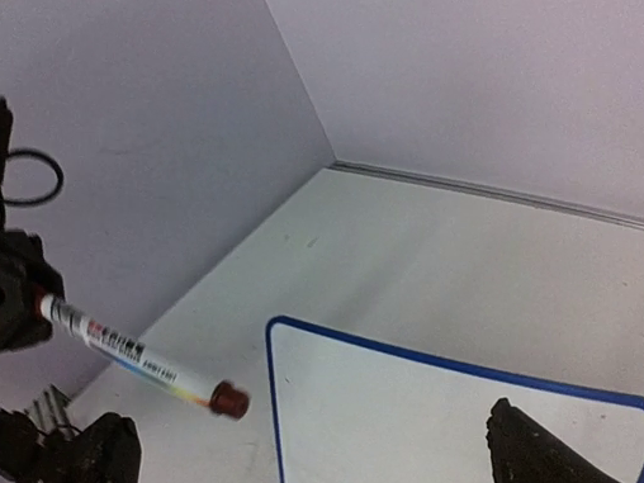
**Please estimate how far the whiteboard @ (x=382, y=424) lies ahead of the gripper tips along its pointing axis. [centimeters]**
The forward distance from the fingertips along the approach axis to the whiteboard @ (x=382, y=424) is 12.8 cm.

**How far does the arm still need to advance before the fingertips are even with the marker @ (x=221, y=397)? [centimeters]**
The fingertips would come level with the marker @ (x=221, y=397) after a forward move of 1.3 cm.

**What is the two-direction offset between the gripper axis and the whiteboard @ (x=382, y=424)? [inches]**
In the gripper's frame, pointing the fingers straight at the whiteboard @ (x=382, y=424) calls for a shift of 2.0 in right and 6.5 in down.

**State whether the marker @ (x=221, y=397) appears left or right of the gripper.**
Relative to the end effector, the marker @ (x=221, y=397) falls on the left.

